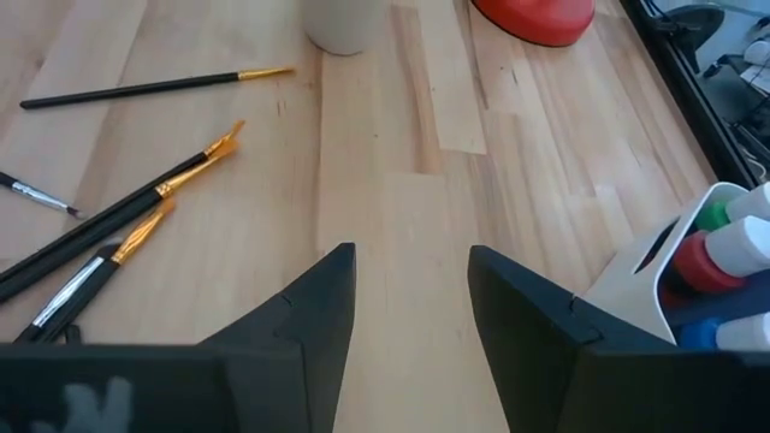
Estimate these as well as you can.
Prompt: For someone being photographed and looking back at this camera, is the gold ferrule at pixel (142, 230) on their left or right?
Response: right

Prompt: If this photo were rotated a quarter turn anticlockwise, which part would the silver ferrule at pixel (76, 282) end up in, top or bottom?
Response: bottom

